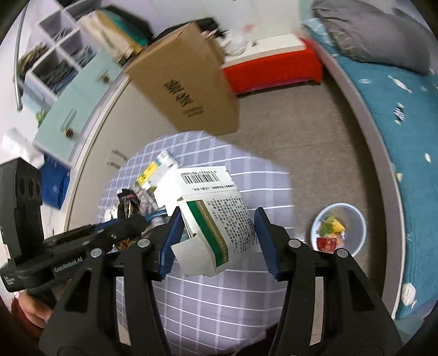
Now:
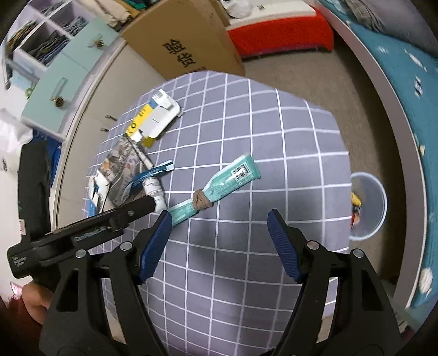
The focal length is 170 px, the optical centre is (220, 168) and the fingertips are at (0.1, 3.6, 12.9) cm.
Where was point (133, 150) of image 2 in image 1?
[143, 195]
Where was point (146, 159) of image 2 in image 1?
[153, 203]
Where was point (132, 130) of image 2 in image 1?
[143, 180]
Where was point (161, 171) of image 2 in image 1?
[165, 213]
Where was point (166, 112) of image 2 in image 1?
[168, 169]
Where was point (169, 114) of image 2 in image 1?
[170, 170]
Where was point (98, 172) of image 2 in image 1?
[114, 207]
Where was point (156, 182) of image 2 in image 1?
[161, 221]
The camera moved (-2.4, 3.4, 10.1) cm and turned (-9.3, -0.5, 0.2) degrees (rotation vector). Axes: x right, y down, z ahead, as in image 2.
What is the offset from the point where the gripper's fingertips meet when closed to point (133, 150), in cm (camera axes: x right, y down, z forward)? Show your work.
Match in image 1: (143, 195)
Lens distortion: too large to triangulate
Depth: about 24.6 cm
Right of the camera: about -14.0 cm
Down from the camera: about -2.9 cm
Offset = (right, down, depth) - fingertips = (-14.0, -2.9, 24.6) - (0.1, 3.6, 12.9) = (-14.1, -6.5, 11.7) cm
Between the fingers? no
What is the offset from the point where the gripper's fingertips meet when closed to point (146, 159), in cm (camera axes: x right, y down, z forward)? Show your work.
Match in image 1: (153, 203)
Lens distortion: too large to triangulate
Depth: about 24.9 cm
Right of the camera: about -11.7 cm
Down from the camera: about -1.4 cm
Offset = (right, down, depth) - fingertips = (-11.7, -1.4, 24.9) - (0.1, 3.6, 12.9) = (-11.8, -5.0, 12.0) cm
Between the fingers? no
